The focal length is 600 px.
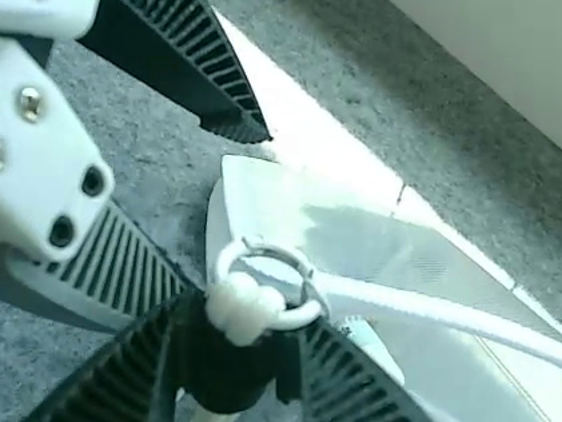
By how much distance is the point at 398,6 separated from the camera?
516 millimetres

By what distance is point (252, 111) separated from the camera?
6.51 inches

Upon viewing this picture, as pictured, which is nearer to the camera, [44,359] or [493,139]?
[44,359]

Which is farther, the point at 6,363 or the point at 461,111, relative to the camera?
the point at 461,111

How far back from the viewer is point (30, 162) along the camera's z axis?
99 mm

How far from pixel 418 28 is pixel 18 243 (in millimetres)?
467

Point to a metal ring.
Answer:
[270, 267]

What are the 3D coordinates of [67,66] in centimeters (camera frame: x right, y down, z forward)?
(-11.9, -8.1, 33.2)

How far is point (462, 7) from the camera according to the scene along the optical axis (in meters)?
0.485

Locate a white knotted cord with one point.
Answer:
(246, 307)

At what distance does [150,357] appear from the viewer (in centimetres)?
10.6

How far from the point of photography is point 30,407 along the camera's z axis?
23.3 cm

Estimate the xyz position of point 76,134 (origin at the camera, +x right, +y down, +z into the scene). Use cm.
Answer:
(-3.7, -1.4, 10.8)

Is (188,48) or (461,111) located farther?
(461,111)

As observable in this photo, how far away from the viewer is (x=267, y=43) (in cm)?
41.4

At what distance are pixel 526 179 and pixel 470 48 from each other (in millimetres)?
122

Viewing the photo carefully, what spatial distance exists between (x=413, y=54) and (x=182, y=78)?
14.51 inches

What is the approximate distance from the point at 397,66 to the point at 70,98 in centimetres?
25.5

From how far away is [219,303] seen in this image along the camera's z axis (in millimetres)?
114
